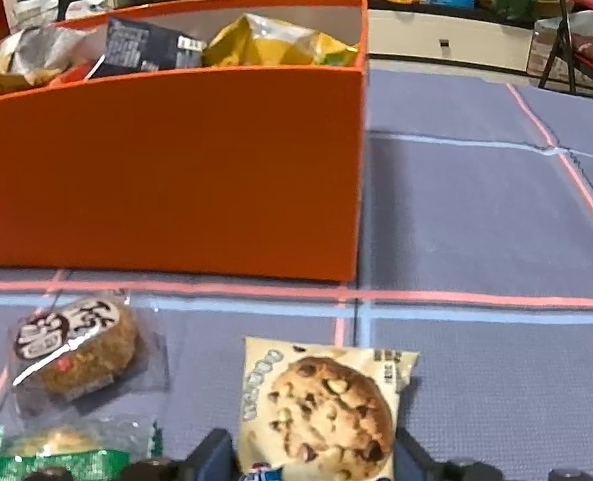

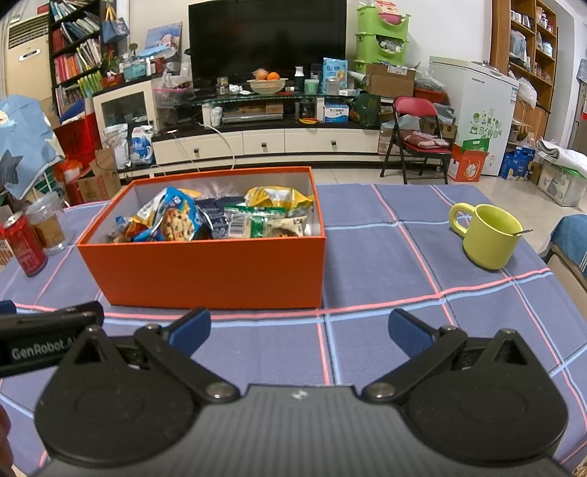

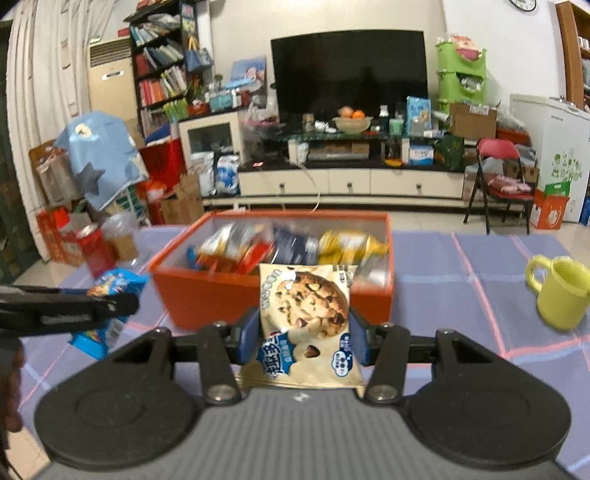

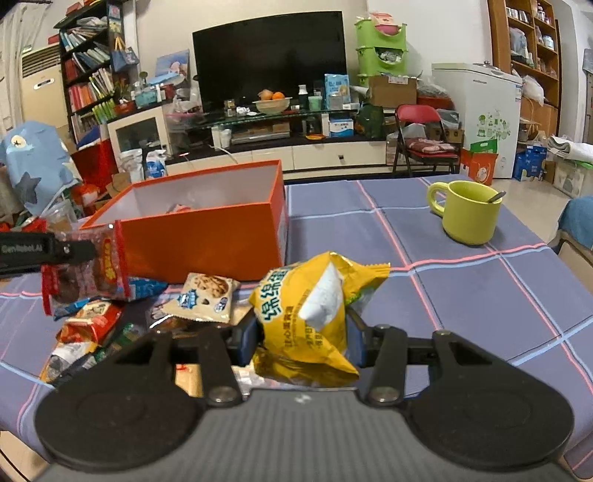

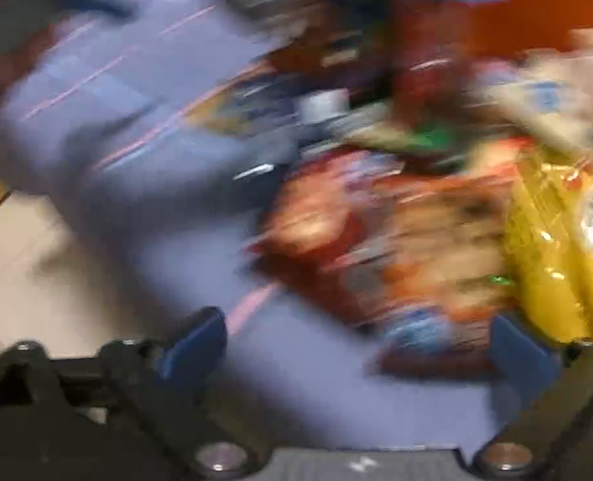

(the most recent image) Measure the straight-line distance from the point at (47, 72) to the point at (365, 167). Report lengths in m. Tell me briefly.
It comes to 0.407 meters.
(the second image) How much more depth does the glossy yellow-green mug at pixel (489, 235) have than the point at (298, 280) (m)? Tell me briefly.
0.052 meters.
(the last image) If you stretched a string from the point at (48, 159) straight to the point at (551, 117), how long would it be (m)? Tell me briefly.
Just about 0.343 meters.
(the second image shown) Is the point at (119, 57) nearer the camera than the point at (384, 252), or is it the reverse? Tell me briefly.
The closer one is the point at (384, 252).
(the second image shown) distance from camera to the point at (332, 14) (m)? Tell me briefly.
1.260 meters or so.
